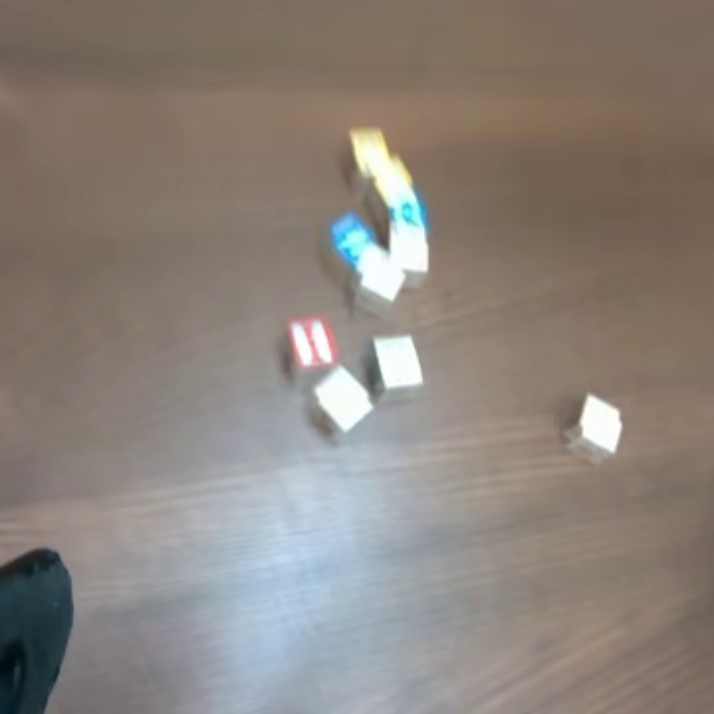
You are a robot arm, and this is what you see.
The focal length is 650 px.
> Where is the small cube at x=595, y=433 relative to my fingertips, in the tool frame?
155 millimeters right; 201 millimeters down; 354 millimeters forward
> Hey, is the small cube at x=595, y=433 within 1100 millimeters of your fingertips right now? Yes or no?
yes
